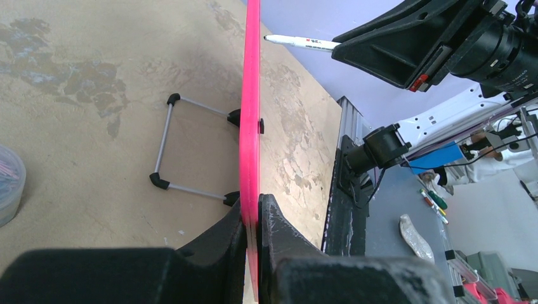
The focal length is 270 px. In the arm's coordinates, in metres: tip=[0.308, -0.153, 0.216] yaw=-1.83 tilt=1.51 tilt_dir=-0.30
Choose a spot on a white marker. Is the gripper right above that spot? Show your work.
White marker: at (321, 47)
Going straight down, the gripper lands at: (139, 276)
Error right in the picture ≈ 0.049 m
Error up in the picture ≈ 0.173 m
Picture right, in the arm's axes = (cos(yaw), sin(yaw)) = (cos(-1.83), sin(-1.83)) = (-0.256, -0.967)
Picture up, in the arm's axes = (-sin(yaw), cos(yaw)) = (0.967, -0.256)
Move = error right × picture right + error up × picture up = 0.049 × (-0.256, -0.967) + 0.173 × (0.967, -0.256) = (0.155, -0.092) m
Target = tip + move = (0.308, -0.153) + (0.155, -0.092) = (0.463, -0.245) m
Distance to move = √(0.155² + (-0.092)²) = 0.180 m
Lined up (within 0.02 m)? 0.180 ≥ 0.02, so no
